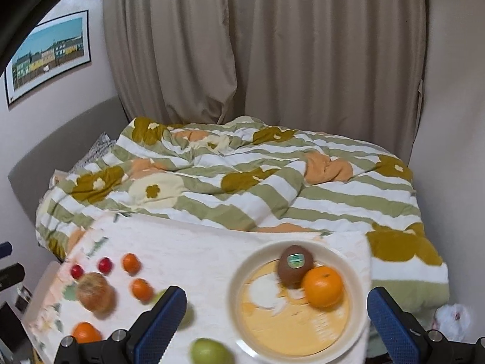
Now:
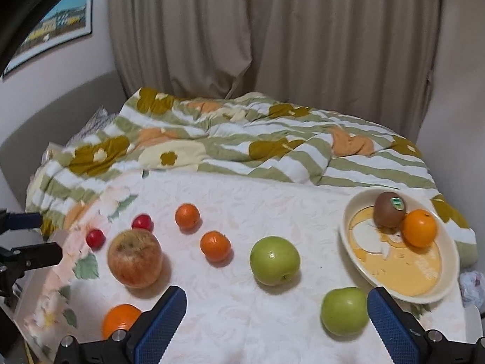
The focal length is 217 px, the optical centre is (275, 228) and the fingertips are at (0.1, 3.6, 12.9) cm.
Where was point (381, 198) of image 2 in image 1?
[285, 253]
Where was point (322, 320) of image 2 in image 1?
[193, 360]
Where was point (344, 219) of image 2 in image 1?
[236, 275]
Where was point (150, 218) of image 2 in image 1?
[111, 260]
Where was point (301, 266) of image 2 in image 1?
[195, 313]
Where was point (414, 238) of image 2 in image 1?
[312, 298]
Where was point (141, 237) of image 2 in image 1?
[94, 280]
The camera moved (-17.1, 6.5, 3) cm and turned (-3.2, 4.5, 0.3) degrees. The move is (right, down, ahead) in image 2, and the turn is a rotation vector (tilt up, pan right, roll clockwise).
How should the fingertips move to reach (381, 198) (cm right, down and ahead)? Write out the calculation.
Match in image 1: (285, 253)
Lens distortion: too large to triangulate
Estimated depth ~ 29.1 cm
Right of the camera ~ 15.7 cm
Down from the camera ~ -4.4 cm
From the fingertips = (right, down, depth) - fingertips = (15.7, -4.4, 29.1) - (0.1, 3.6, 12.9) = (15.6, -8.0, 16.2) cm
Is that point where the fingertips would close? no
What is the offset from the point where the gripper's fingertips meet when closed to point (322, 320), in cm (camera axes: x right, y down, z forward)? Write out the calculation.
Match in image 1: (193, 360)
Lens distortion: too large to triangulate
Estimated depth ~ 21.6 cm
Right of the camera ~ 5.1 cm
Down from the camera ~ 9.9 cm
From the fingertips = (right, down, depth) - fingertips = (5.1, 9.9, 21.6) - (0.1, 3.6, 12.9) = (5.0, 6.3, 8.7) cm
Is that point where the fingertips would close? no
